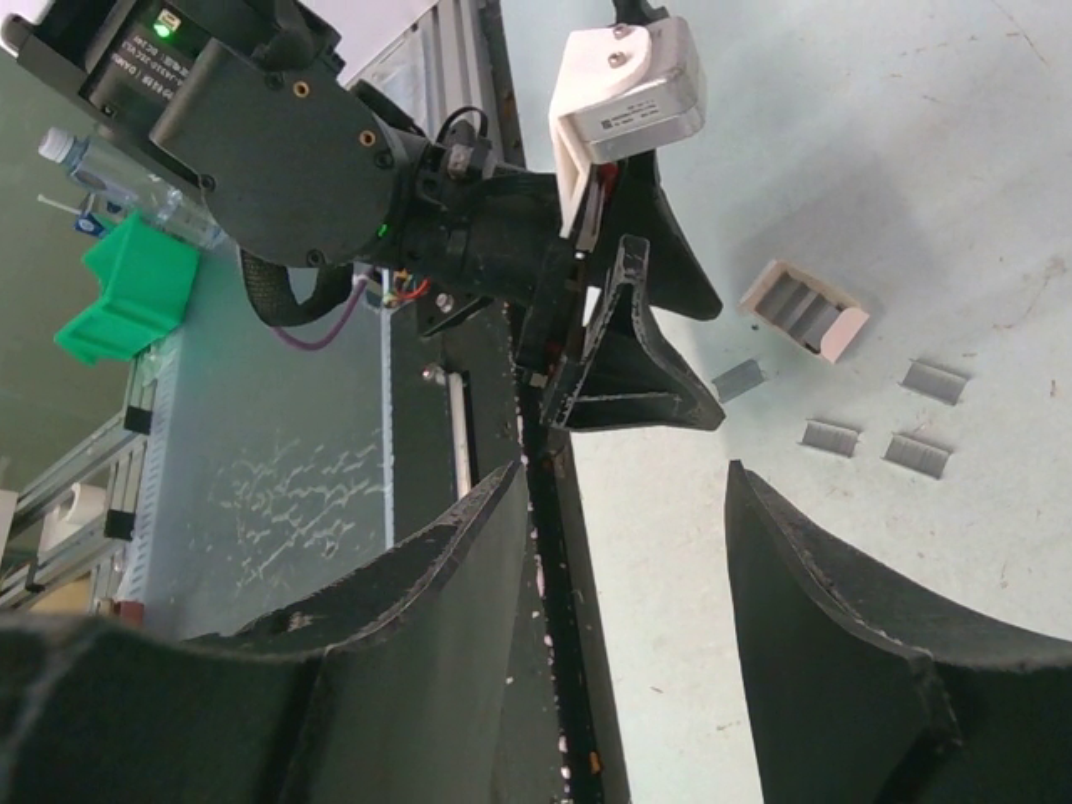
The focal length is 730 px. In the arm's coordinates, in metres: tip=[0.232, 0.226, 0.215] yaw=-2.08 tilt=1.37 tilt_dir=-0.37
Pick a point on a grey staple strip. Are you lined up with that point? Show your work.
Grey staple strip: at (913, 453)
Going straight down, the gripper lands at: (886, 613)
Offset right in the image ≈ 0.023 m
Offset up in the image ≈ 0.068 m
Image right, in the arm's axes = (cos(yaw), sin(yaw)) = (cos(-2.08), sin(-2.08)) = (-0.487, -0.873)
Image up, in the arm's axes = (-sin(yaw), cos(yaw)) = (0.873, -0.487)
Move = offset right × image right + offset up × image up = 0.023 × (-0.487, -0.873) + 0.068 × (0.873, -0.487) = (0.048, -0.053) m
Goal = tip + move = (0.232, 0.226) + (0.048, -0.053) = (0.280, 0.173) m
Length of the move = √(0.048² + (-0.053)²) = 0.072 m
Lined up (within 0.02 m)? 0.072 ≥ 0.02, so no
